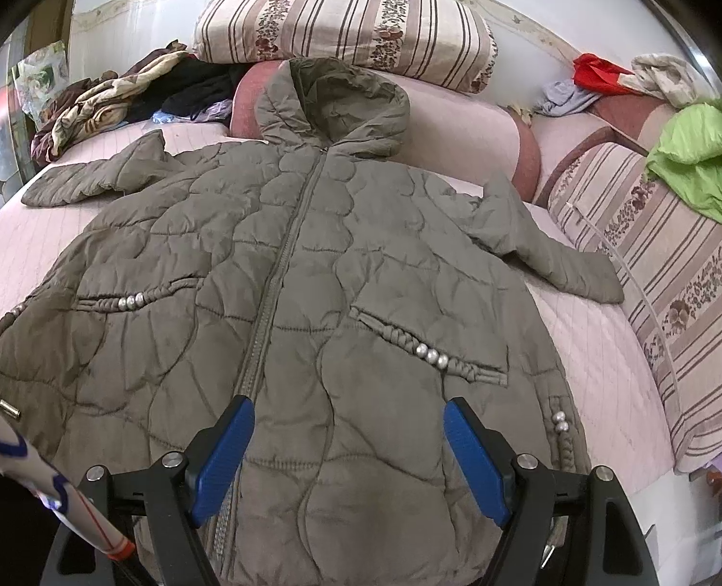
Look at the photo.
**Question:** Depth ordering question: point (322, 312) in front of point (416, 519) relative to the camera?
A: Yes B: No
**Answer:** B

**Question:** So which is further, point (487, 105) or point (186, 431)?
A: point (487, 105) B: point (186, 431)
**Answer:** A

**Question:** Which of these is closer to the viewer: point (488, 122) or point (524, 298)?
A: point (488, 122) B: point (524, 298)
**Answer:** B

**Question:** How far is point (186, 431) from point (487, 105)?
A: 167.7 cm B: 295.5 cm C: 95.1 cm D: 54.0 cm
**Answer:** C

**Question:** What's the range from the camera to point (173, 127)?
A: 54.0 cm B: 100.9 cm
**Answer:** A

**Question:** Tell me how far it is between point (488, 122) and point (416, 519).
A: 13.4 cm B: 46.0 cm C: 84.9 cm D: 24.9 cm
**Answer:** C

